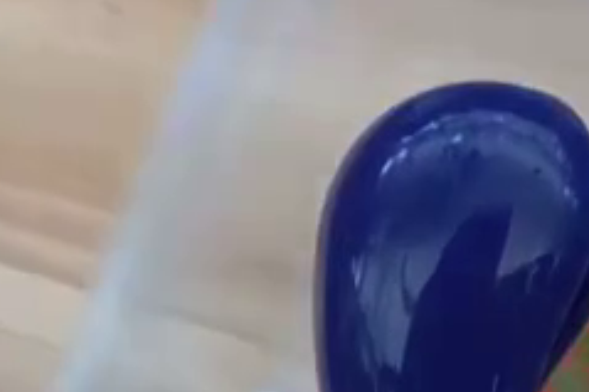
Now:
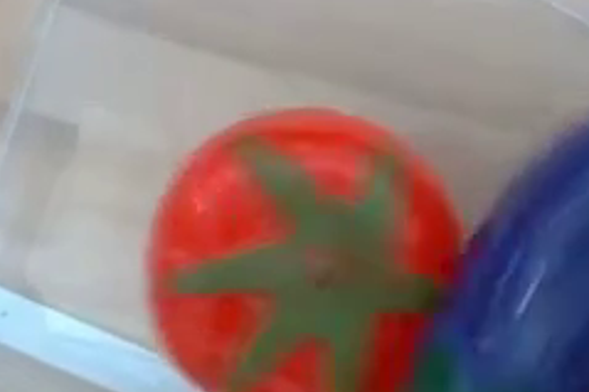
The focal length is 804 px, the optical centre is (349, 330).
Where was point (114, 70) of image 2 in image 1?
hidden
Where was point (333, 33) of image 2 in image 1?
hidden
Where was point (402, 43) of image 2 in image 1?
out of view
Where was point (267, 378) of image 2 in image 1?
out of view
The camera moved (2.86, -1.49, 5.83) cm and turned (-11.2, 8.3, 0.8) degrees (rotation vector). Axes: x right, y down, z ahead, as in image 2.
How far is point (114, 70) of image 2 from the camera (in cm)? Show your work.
Same point in image 1: hidden, so can't triangulate
Depth: about 16.7 cm
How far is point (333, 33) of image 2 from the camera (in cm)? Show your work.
Same point in image 1: hidden, so can't triangulate
Depth: about 16.2 cm
